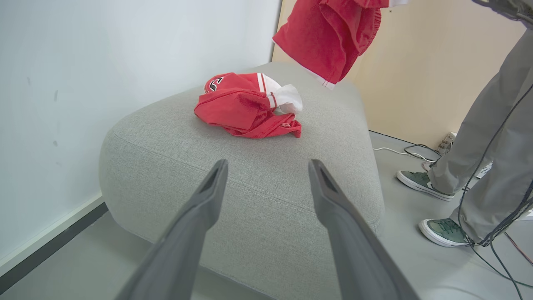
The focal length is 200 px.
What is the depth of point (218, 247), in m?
0.342
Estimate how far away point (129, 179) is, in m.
0.340
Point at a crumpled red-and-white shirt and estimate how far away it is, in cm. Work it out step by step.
Pixel: (244, 108)
Edges: (196, 104), (302, 106)
Size in pixels = sqrt((302 - 196)**2 + (106 - 104)**2) = 106 px
Physical size ~ 19.7 cm
Depth = focal length * physical size / size in pixels = 200 * 19.7 / 106 = 37.2 cm
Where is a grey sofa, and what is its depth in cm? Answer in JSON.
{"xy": [250, 200], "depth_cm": 30.7}
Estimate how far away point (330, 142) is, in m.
0.409
